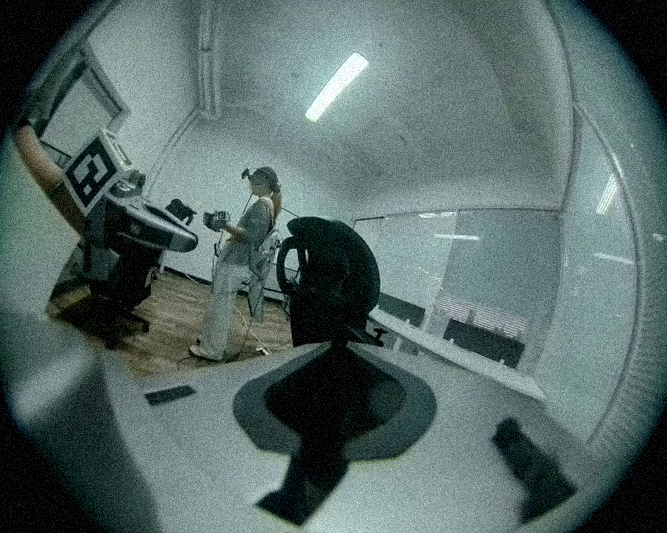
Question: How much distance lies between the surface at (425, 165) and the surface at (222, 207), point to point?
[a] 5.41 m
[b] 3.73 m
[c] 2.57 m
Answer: b

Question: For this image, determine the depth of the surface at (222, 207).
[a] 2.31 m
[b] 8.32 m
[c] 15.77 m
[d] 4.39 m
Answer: a

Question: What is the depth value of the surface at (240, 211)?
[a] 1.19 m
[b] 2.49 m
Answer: b

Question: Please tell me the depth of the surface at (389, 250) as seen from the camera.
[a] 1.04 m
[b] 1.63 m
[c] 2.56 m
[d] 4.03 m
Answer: c

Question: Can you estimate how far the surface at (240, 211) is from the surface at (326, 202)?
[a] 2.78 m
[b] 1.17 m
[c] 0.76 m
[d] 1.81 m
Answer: d

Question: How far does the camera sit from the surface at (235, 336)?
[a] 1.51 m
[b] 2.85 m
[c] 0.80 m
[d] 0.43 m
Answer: a

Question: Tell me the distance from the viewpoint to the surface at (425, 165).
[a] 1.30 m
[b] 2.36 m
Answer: b

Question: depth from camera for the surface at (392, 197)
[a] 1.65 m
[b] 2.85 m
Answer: b

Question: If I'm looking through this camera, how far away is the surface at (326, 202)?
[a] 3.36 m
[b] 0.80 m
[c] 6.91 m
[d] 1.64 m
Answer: a

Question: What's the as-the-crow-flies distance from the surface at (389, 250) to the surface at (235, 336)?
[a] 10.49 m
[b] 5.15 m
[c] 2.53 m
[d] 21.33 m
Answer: c

